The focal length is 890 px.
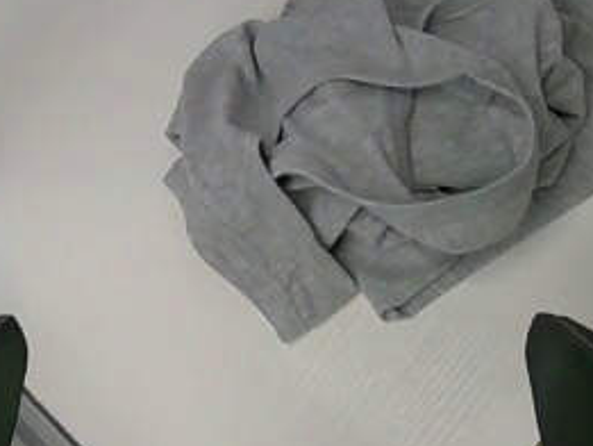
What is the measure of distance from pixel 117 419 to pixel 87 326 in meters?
0.060

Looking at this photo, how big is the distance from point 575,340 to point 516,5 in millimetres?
316

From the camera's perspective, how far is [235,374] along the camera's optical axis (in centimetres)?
45.5

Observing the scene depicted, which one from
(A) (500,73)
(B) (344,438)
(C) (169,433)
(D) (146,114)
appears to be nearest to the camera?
(A) (500,73)

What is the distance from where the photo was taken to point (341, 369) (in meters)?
0.432

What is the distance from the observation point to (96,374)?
489 millimetres

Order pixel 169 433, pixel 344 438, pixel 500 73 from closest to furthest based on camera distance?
pixel 500 73 < pixel 344 438 < pixel 169 433

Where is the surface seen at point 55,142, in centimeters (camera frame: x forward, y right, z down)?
(56.5, -15.4, -5.2)

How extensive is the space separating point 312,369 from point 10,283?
212mm

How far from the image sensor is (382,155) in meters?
0.388

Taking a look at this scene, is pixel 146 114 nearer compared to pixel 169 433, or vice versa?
pixel 169 433

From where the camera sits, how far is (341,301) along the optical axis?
44.2 centimetres

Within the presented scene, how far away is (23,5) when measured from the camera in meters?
0.625

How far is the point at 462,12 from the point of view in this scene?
0.427 m

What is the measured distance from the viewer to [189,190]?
464 mm

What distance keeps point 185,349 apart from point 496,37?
22.4 cm

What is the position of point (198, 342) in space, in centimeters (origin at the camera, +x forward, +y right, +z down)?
(47.0, -5.2, 6.3)

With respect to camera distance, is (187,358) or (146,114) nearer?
(187,358)

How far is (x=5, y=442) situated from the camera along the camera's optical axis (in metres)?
0.142

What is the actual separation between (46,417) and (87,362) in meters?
0.038

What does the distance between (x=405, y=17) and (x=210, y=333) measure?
19.1 centimetres

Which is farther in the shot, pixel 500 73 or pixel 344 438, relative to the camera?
pixel 344 438

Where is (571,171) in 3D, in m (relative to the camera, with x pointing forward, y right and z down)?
(0.419, 0.129, -0.024)
